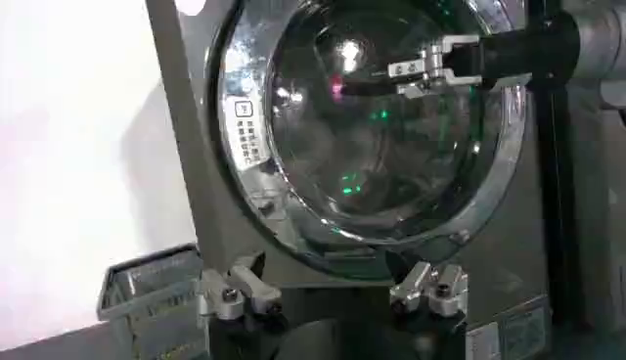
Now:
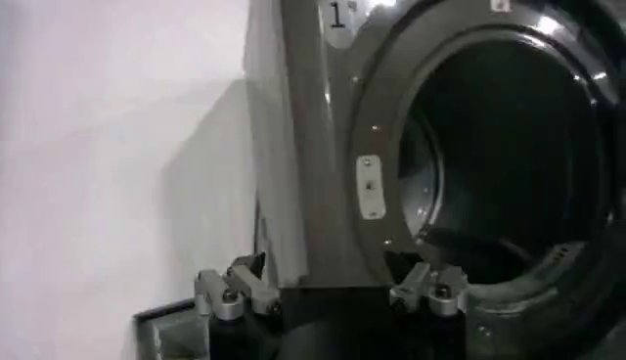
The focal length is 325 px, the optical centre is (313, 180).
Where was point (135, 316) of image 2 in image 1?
[110, 268]
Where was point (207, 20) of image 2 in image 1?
out of view
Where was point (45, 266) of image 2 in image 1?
[24, 228]
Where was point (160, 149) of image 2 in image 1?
[115, 117]
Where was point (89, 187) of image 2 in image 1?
[52, 157]
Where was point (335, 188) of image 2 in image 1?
[204, 135]
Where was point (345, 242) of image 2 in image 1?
[217, 180]
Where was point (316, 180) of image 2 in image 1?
[188, 130]
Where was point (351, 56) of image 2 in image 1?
[204, 19]
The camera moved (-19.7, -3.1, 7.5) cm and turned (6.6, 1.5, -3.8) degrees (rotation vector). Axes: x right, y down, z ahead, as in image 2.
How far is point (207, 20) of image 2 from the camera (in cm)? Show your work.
Same point in image 1: out of view, so can't triangulate
Estimated depth ~ 98.7 cm
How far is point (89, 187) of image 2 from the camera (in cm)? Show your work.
Same point in image 1: (52, 157)
Lens distortion: small
Corrected for the turn = (52, 157) rotated by (-6.6, -1.5, 3.8) degrees = (40, 177)
Disparity in x = 40 - 89 = -49 px
Pixels from centre = 40 - 313 = -273 px
Depth = (focal length * move right - pixels from centre * move ahead) / disparity = (325 * (-19.7) - (-273) * 7.5) / (-49) = (-6402.5 - (-2047.5)) / (-49) = -4355 / (-49) = 88.9 cm
